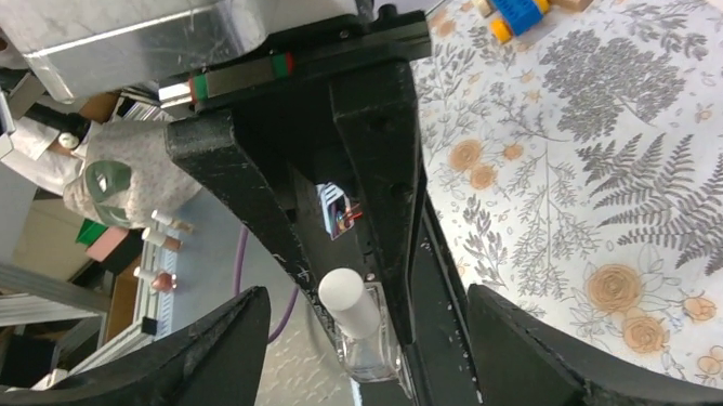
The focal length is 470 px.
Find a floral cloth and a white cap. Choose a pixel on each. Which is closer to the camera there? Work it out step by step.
Floral cloth: at (622, 130), depth ≈ 41.0 cm
White cap: at (344, 296), depth ≈ 15.5 cm
Compare the depths: 15.5 < 41.0
Closer to the camera: white cap
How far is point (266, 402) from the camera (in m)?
0.544
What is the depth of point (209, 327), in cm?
10.2
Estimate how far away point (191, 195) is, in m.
0.876
